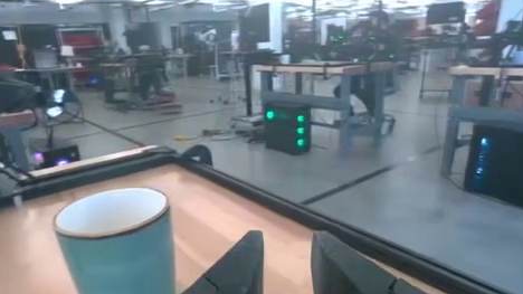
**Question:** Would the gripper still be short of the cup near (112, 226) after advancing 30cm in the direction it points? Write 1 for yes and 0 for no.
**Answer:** 0

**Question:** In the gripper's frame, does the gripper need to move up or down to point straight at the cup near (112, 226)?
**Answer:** Down.

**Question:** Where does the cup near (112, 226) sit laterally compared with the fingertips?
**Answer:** Left by 11.6cm.

